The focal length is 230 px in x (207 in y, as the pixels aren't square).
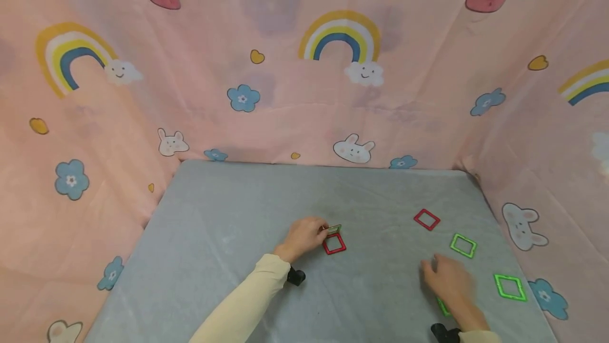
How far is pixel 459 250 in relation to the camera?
59.9 centimetres

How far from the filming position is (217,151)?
0.775 m

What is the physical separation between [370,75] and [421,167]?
1.319 ft

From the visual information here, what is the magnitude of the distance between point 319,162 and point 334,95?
0.848 ft

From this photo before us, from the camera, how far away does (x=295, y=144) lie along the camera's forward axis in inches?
29.50

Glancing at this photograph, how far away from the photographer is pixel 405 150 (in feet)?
2.376

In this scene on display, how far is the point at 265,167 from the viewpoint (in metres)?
0.824

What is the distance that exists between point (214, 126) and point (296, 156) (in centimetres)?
28.2

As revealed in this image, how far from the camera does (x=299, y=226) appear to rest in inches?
21.27

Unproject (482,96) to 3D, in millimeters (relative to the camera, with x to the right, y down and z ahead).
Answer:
(458, -203, 564)

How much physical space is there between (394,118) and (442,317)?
0.541 m

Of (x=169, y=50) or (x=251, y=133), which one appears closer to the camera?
(x=169, y=50)

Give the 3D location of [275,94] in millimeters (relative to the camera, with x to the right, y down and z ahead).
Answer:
(-55, -230, 620)

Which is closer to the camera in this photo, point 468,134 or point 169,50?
point 169,50

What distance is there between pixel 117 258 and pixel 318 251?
1.671ft

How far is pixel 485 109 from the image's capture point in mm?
595

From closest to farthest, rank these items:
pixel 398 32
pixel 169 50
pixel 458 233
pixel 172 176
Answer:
1. pixel 398 32
2. pixel 169 50
3. pixel 458 233
4. pixel 172 176

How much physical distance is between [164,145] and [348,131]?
0.592 m

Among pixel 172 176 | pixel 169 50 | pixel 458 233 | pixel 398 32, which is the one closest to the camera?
pixel 398 32

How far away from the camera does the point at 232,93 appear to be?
59.9cm

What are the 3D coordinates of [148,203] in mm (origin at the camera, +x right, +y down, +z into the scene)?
(-444, 106, 692)

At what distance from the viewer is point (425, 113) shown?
24.48 inches
